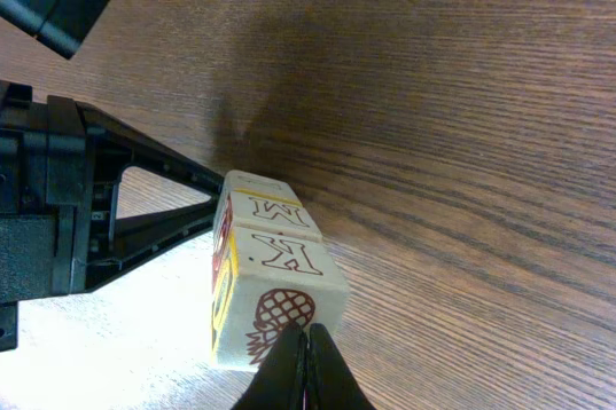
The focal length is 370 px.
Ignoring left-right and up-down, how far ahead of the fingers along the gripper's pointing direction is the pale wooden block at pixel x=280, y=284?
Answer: 0.006 metres
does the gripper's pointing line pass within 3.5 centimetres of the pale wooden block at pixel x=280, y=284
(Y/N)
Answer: Y
